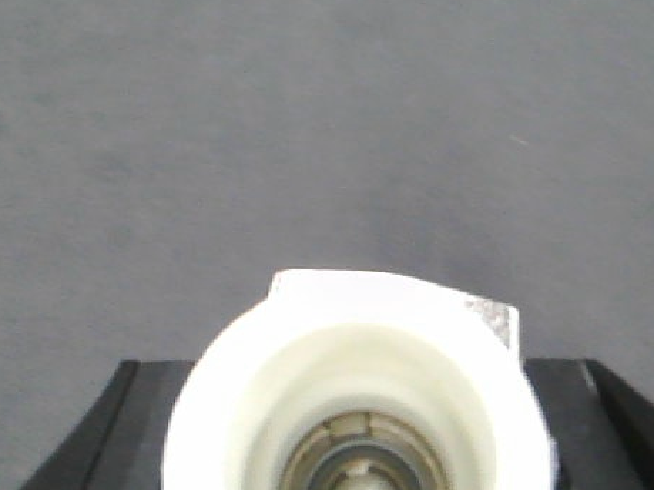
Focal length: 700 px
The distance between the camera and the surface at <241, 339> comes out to 3.7 in.
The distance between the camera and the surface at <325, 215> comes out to 19.6 in.
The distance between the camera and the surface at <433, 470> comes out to 3.9 in.
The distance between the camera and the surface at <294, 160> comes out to 21.4 in.
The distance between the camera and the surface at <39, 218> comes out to 20.1 in.
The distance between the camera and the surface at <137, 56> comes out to 23.8 in.
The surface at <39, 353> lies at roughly 17.5 in from the camera.
